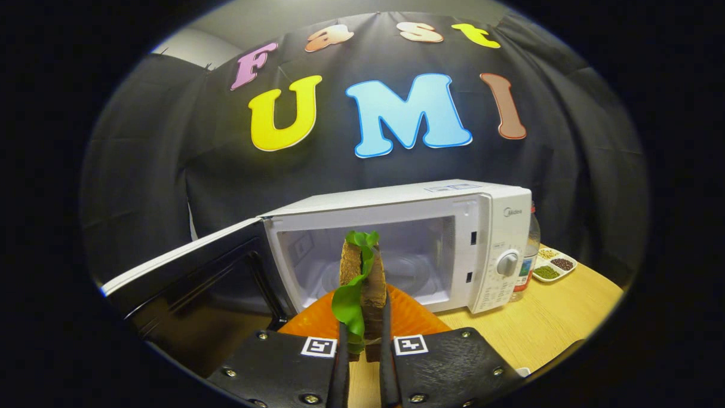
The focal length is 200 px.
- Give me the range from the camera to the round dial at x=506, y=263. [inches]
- Approx. 8.1 inches
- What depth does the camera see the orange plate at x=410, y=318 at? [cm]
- Approx. 8.6 centimeters
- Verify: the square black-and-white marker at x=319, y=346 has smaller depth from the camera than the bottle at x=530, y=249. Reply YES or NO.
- YES
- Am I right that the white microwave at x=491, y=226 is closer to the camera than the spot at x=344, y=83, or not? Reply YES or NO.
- YES
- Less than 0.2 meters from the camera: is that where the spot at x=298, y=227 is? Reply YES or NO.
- NO
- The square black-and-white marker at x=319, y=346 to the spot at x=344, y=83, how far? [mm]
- Approx. 709 millimeters
